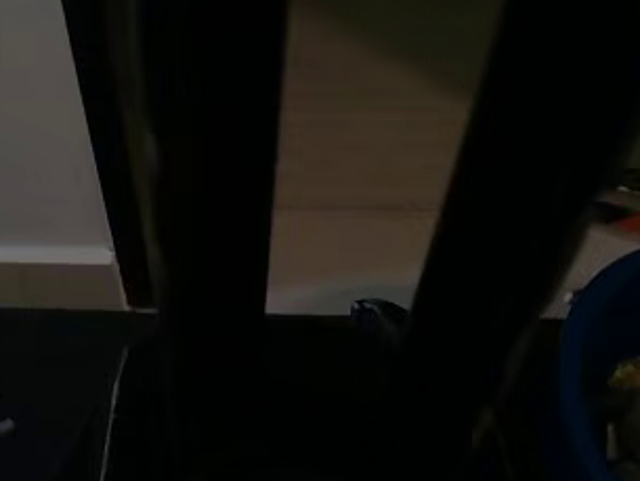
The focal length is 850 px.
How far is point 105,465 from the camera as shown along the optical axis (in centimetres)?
7.1

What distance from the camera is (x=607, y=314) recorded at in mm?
681

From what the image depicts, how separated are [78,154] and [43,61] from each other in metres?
0.106

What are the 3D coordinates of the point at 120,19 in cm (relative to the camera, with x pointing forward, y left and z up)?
(67.1, 16.4, 18.1)

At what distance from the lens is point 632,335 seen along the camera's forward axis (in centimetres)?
72.3

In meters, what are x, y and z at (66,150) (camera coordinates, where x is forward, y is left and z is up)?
(0.767, 0.239, 0.084)

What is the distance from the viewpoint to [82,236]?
0.851m

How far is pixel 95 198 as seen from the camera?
2.670 ft

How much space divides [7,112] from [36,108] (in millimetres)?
29

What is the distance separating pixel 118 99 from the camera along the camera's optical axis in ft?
2.373

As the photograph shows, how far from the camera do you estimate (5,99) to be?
28.32 inches

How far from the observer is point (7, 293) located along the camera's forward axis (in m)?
0.893

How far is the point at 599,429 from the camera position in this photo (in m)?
0.705

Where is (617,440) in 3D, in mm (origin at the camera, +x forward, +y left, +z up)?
(690, -222, -150)
